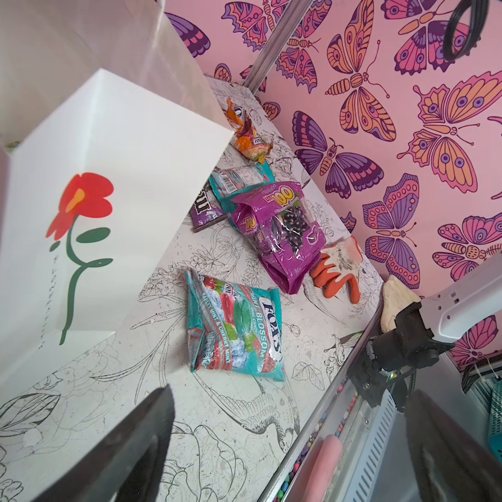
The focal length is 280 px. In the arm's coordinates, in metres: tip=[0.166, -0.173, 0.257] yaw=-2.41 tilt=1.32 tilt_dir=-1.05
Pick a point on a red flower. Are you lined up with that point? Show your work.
Red flower: at (82, 201)
Going straight down, the gripper lands at: (108, 487)
Offset right in the image ~ -0.091 m
Offset up in the image ~ 0.081 m
Image right, in the arm's axes = (cos(yaw), sin(yaw)) = (cos(-2.41), sin(-2.41)) = (-0.744, -0.668)
Image up, in the arm's axes = (-sin(yaw), cos(yaw)) = (0.668, -0.744)
Move = offset right * image right + offset up * image up = -0.091 * (-0.744, -0.668) + 0.081 * (0.668, -0.744) = (0.122, 0.001) m
Target = tip + move = (0.166, -0.173) + (0.122, 0.001) = (0.288, -0.172) m
Distance to move = sqrt(0.122**2 + 0.001**2) = 0.122 m
Lined up (within 0.02 m)? 0.122 >= 0.02, so no
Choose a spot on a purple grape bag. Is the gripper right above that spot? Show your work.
Purple grape bag: at (272, 216)
Going straight down, the gripper lands at: (108, 487)
Offset right in the image ~ 0.098 m
Offset up in the image ~ 0.329 m
Image right, in the arm's axes = (cos(yaw), sin(yaw)) = (cos(-2.41), sin(-2.41)) = (-0.744, -0.668)
Image up, in the arm's axes = (-sin(yaw), cos(yaw)) = (0.668, -0.744)
Move = offset right * image right + offset up * image up = 0.098 * (-0.744, -0.668) + 0.329 * (0.668, -0.744) = (0.147, -0.310) m
Target = tip + move = (0.166, -0.173) + (0.147, -0.310) = (0.313, -0.483) m
Distance to move = sqrt(0.147**2 + (-0.310)**2) = 0.343 m
Lined up (within 0.02 m)? 0.343 >= 0.02, so no
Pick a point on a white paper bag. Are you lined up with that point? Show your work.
White paper bag: at (37, 236)
Going straight down, the gripper lands at: (108, 487)
Offset right in the image ~ -0.095 m
Offset up in the image ~ 0.052 m
Image right, in the arm's axes = (cos(yaw), sin(yaw)) = (cos(-2.41), sin(-2.41)) = (-0.744, -0.668)
Image up, in the arm's axes = (-sin(yaw), cos(yaw)) = (0.668, -0.744)
Move = offset right * image right + offset up * image up = -0.095 * (-0.744, -0.668) + 0.052 * (0.668, -0.744) = (0.105, 0.025) m
Target = tip + move = (0.166, -0.173) + (0.105, 0.025) = (0.271, -0.148) m
Distance to move = sqrt(0.105**2 + 0.025**2) = 0.108 m
Lined up (within 0.02 m)? 0.108 >= 0.02, so no
